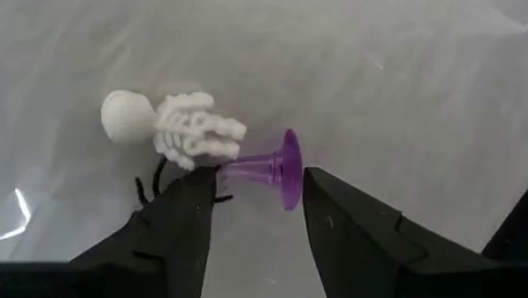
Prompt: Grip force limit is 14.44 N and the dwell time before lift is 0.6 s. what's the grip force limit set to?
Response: 14.44 N

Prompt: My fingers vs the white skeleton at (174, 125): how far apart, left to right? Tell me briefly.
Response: Approximately 0.021 metres to the left.

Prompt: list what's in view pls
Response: A white toy skeleton, a purple flared piece, some thin black strands, and black gripper fingers over a grey surface.

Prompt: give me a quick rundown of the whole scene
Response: Two black gripper fingers reach in from the bottom, on either side of a small translucent purple piece with a flared end. A small white toy skeleton lies just above and to the left, with some thin black strands near the left finger. The surface underneath is pale grey and slightly shiny, like it's covered in plastic.

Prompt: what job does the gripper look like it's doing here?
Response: Picking up or placing a small purple item

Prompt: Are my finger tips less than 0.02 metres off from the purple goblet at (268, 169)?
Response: Yep.

